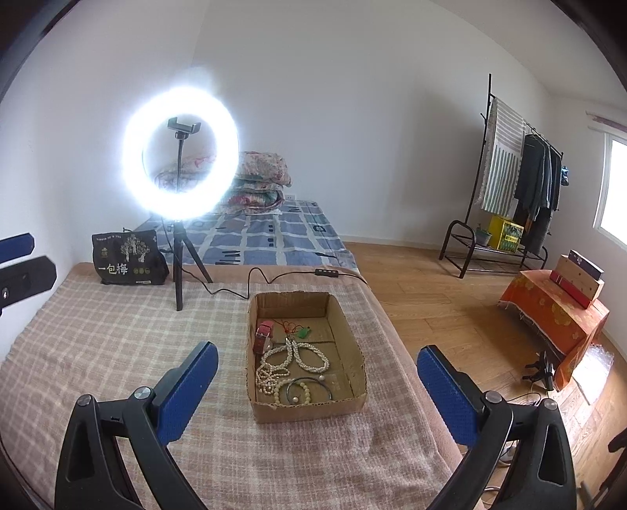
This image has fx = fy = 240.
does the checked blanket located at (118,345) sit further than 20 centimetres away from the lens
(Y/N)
Y.

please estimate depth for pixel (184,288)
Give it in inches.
22.3 inches.

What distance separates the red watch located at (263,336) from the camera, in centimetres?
39.1 centimetres.

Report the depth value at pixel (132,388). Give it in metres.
0.285 metres.

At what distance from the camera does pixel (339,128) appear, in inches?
58.8 inches.

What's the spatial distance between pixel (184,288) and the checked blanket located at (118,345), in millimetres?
248 millimetres.

